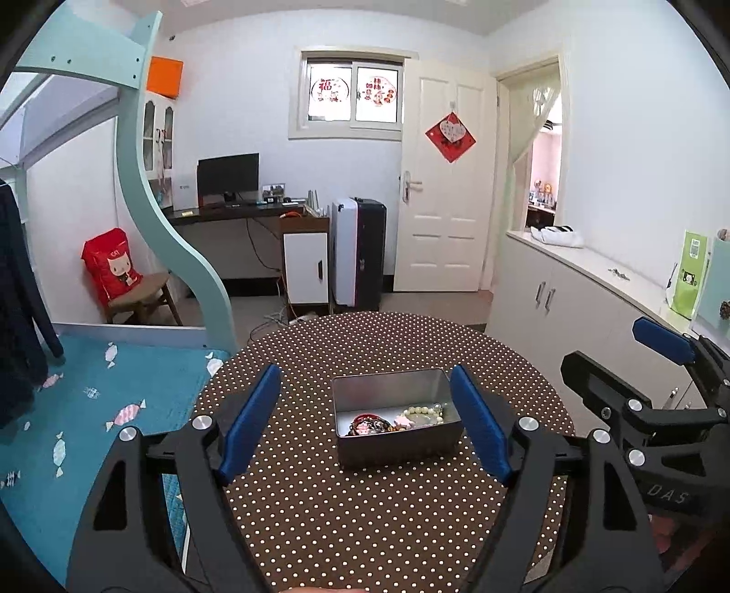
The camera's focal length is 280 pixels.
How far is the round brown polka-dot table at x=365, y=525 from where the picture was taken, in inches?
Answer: 8.3 in
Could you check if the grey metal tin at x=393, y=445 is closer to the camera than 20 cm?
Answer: no
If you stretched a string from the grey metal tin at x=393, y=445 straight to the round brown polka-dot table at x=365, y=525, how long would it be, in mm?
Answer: 95 mm
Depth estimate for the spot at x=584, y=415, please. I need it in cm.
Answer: 74.6 cm
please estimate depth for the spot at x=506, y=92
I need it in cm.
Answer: 178.8 cm
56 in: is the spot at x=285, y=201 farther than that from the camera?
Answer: yes
